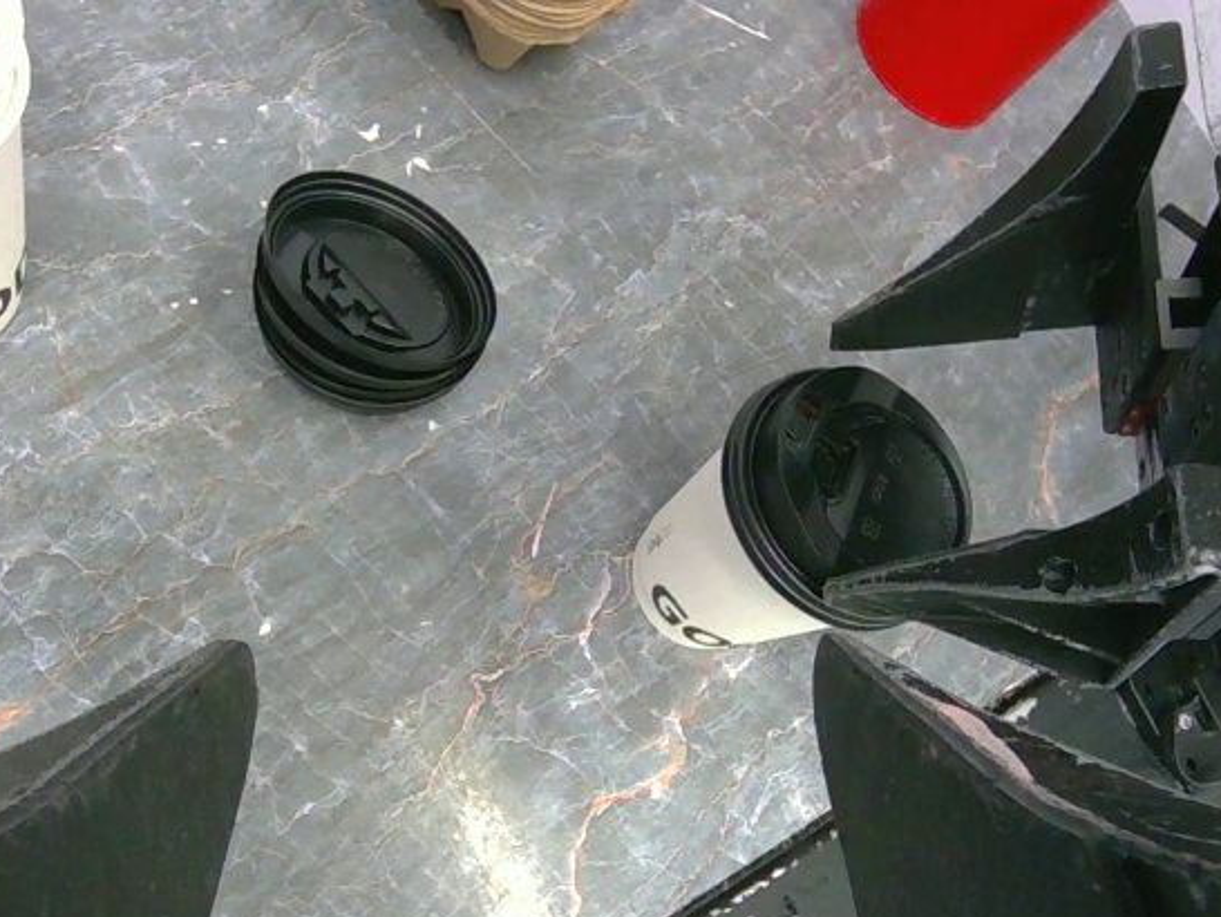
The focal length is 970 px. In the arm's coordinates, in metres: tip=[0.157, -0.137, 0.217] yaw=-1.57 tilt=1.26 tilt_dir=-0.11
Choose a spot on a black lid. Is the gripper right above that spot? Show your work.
Black lid: pixel (372, 291)
Going straight down, the gripper lands at: (330, 793)
Error right in the picture ≈ -0.002 m
Error up in the picture ≈ 0.183 m
Picture right, in the arm's axes = (cos(yaw), sin(yaw)) = (cos(-1.57), sin(-1.57)) = (0.001, -1.000)
Picture up, in the arm's axes = (-sin(yaw), cos(yaw)) = (1.000, 0.001)
Move = error right × picture right + error up × picture up = -0.002 × (0.001, -1.000) + 0.183 × (1.000, 0.001) = (0.183, 0.002) m
New position = tip + move = (0.157, -0.137) + (0.183, 0.002) = (0.340, -0.135) m
Distance to move = √(0.183² + 0.002²) = 0.183 m
Lined up (within 0.02 m)? 0.183 ≥ 0.02, so no
